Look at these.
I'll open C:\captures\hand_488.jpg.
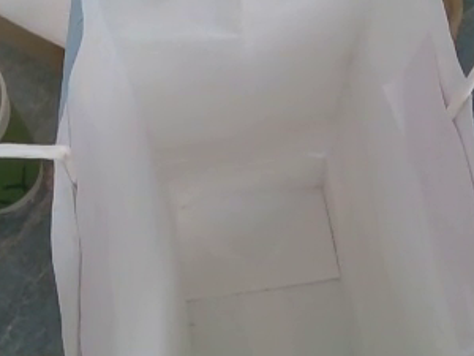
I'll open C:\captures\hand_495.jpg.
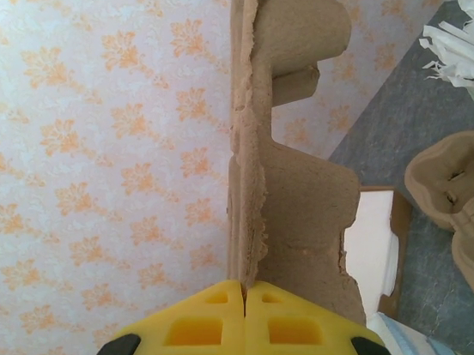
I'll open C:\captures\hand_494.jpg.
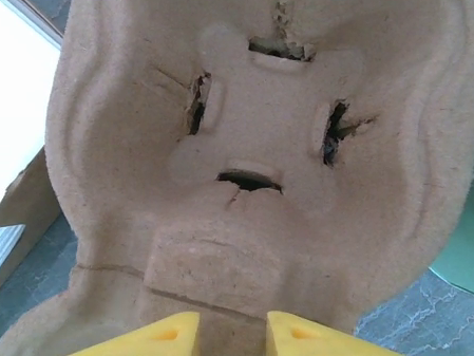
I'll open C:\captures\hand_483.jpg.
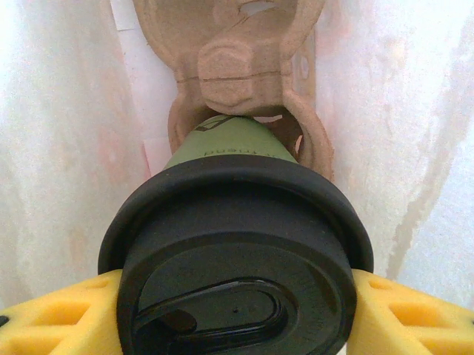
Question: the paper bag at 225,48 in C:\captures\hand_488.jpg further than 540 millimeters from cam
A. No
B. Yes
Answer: A. No

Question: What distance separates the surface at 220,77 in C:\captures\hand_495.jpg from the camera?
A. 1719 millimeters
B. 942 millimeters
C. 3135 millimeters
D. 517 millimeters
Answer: D. 517 millimeters

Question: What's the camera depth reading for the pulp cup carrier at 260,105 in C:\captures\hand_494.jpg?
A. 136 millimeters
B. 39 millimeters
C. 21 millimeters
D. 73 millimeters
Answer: A. 136 millimeters

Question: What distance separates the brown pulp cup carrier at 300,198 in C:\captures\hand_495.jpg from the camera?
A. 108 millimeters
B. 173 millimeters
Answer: A. 108 millimeters

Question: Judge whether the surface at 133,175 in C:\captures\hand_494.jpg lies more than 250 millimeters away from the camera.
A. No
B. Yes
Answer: A. No

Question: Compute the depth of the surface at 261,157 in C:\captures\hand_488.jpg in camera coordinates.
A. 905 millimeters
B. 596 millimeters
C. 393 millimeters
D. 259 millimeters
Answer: C. 393 millimeters

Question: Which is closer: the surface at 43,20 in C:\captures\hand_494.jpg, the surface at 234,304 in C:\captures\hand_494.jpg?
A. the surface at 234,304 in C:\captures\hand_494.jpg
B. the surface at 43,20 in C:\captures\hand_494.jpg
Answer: A. the surface at 234,304 in C:\captures\hand_494.jpg

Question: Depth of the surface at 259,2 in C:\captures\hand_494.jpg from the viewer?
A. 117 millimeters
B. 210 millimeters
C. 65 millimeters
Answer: A. 117 millimeters

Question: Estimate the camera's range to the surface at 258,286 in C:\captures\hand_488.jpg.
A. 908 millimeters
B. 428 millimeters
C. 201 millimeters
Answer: B. 428 millimeters

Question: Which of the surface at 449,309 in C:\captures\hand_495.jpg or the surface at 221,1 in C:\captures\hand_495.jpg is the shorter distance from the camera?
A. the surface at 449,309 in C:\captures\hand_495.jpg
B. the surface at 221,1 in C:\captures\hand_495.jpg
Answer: A. the surface at 449,309 in C:\captures\hand_495.jpg

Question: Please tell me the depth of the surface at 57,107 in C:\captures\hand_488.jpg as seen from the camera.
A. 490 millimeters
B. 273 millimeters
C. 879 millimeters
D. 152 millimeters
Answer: A. 490 millimeters

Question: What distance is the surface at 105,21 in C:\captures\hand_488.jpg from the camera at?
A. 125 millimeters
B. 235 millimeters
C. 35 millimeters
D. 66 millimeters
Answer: B. 235 millimeters

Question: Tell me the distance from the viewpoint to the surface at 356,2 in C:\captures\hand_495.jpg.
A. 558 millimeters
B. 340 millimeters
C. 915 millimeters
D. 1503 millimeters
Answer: A. 558 millimeters

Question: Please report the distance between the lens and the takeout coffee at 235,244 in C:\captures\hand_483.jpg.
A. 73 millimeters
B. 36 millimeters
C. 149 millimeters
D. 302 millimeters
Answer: A. 73 millimeters

